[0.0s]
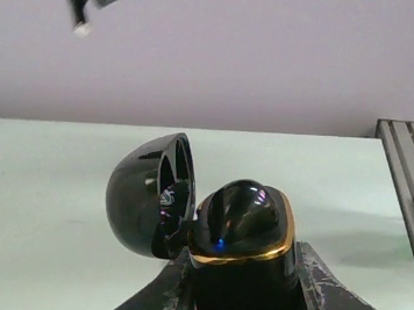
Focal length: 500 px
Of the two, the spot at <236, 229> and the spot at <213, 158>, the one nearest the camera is the spot at <236, 229>.
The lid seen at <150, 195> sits five inches from the camera.
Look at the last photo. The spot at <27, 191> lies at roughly twenty-six inches from the camera.
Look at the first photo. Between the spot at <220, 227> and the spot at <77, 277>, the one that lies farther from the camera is the spot at <77, 277>.
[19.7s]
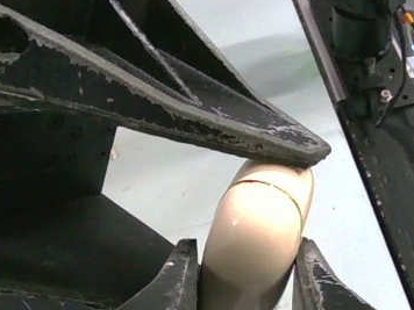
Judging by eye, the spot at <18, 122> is six inches from the camera.
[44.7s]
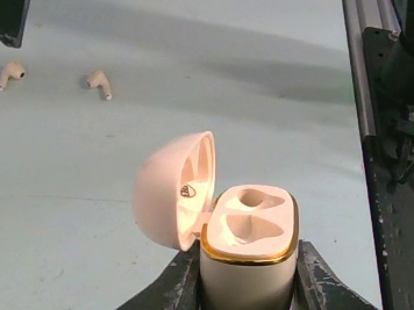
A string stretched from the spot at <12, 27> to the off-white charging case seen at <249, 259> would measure fifteen inches.
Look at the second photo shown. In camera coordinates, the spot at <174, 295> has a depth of four inches.
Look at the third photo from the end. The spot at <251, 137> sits thirty inches from the camera.
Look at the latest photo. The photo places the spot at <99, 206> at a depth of sixteen inches.
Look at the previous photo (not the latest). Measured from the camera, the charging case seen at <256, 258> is four inches away.
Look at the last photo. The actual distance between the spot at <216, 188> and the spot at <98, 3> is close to ten inches.
